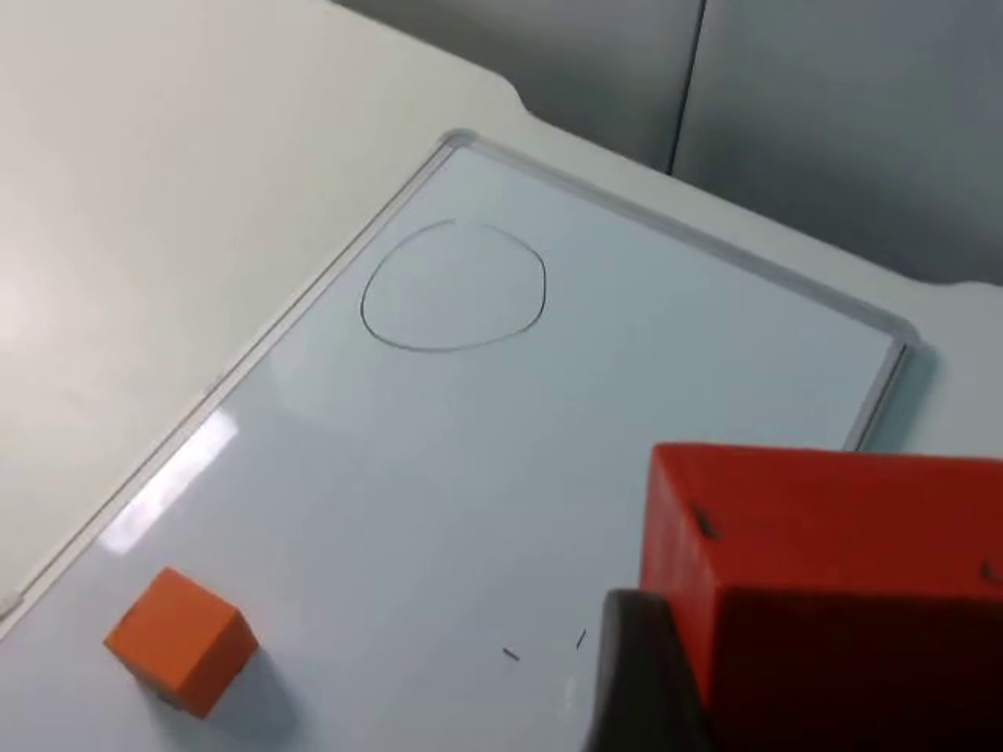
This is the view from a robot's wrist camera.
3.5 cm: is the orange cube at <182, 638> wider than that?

Yes.

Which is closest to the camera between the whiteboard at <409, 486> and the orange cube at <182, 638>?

The orange cube.

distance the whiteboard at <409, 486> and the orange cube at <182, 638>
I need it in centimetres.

~16.4 cm.

